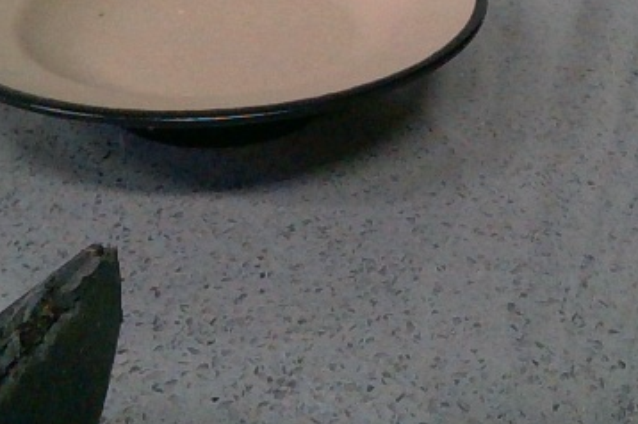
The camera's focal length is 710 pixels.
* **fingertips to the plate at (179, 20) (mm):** 263
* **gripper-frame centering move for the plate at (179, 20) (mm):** left by 84 and down by 65
